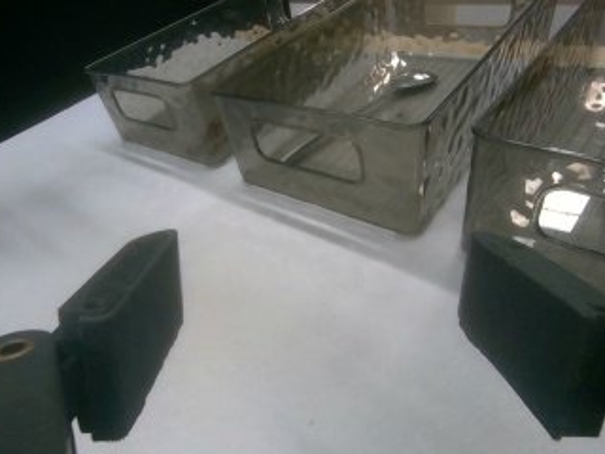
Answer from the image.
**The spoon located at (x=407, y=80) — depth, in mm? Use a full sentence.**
The picture puts the spoon located at (x=407, y=80) at a depth of 395 mm.

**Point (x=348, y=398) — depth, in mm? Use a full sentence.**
The picture puts point (x=348, y=398) at a depth of 186 mm.

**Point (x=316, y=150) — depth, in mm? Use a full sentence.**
The picture puts point (x=316, y=150) at a depth of 340 mm.

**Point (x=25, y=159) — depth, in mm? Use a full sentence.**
The picture puts point (x=25, y=159) at a depth of 424 mm.

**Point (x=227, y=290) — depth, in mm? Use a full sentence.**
The picture puts point (x=227, y=290) at a depth of 245 mm.

